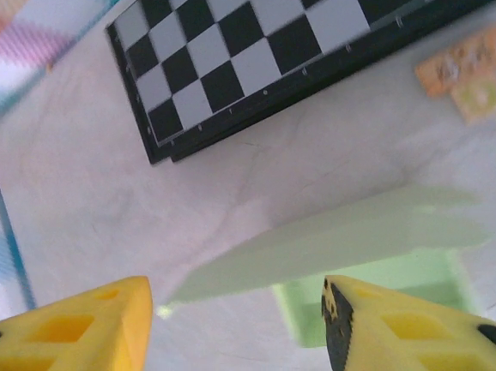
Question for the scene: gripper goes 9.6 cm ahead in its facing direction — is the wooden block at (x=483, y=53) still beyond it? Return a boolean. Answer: true
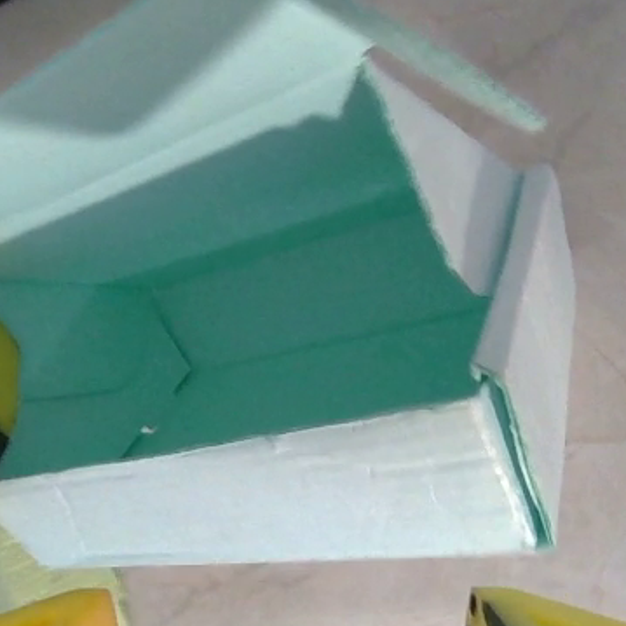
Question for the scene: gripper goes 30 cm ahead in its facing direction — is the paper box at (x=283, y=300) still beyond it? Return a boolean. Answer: false
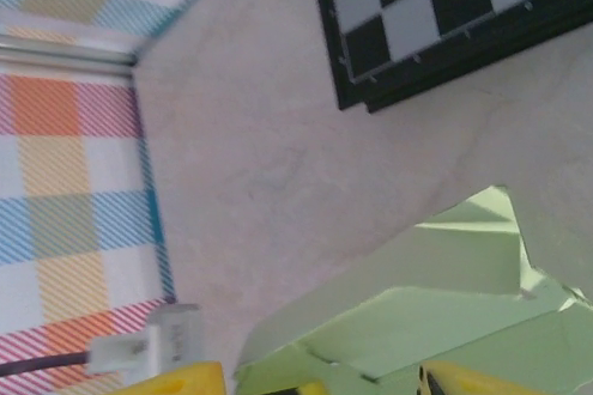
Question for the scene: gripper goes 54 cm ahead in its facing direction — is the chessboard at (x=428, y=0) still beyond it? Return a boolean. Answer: false
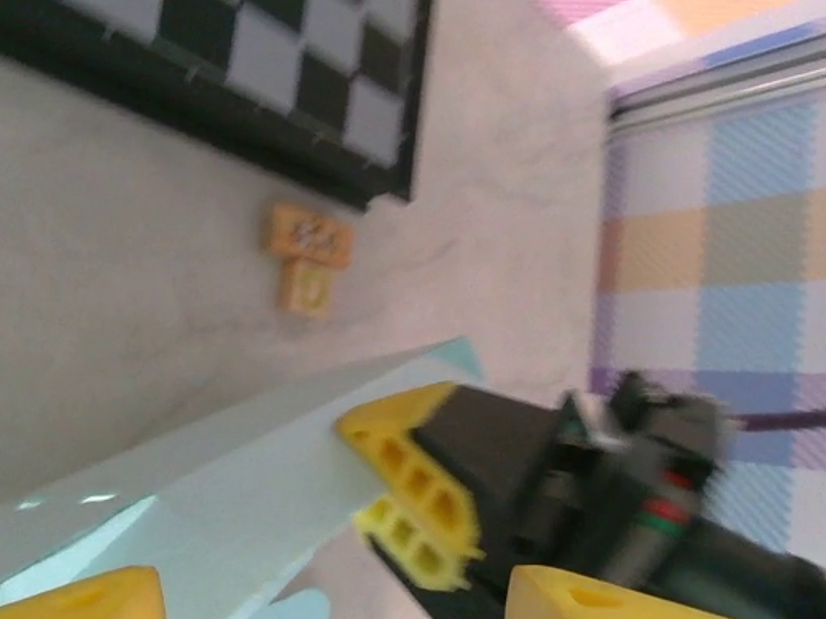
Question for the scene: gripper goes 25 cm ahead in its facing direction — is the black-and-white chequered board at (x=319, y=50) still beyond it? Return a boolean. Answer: true
